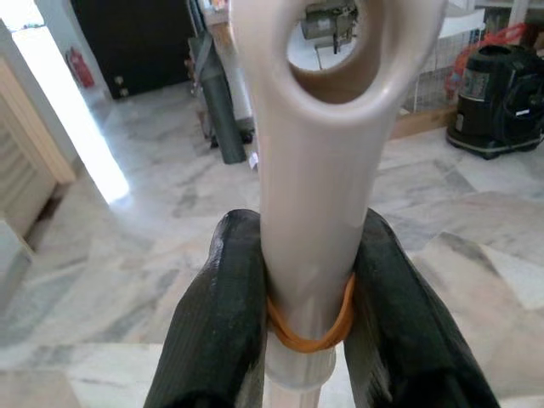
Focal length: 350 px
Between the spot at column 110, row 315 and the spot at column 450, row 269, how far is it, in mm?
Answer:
1041 millimetres
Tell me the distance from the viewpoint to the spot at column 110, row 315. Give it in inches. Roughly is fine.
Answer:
43 inches
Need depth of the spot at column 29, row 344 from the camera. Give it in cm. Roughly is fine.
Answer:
104 centimetres
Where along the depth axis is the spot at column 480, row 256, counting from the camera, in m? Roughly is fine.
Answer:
1.03 metres
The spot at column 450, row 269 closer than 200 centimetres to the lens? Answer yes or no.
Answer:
yes
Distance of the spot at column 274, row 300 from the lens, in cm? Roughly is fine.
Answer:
7 centimetres
